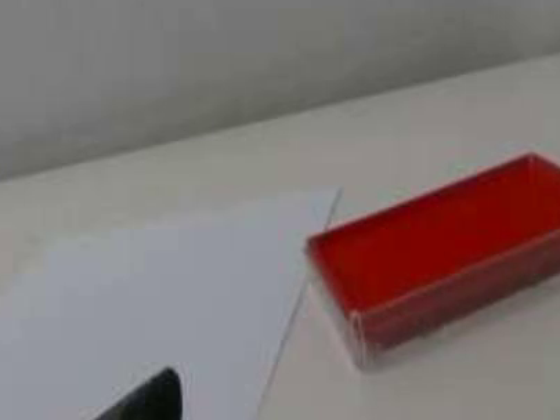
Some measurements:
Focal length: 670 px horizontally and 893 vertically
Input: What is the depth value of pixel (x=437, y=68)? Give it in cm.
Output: 64.5
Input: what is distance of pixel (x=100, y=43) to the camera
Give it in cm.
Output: 69.2
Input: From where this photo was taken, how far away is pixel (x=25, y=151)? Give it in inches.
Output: 28.7
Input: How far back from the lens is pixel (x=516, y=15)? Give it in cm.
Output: 62.2
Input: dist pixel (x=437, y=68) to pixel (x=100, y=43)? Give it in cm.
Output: 32.4
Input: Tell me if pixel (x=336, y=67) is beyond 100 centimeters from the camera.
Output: no
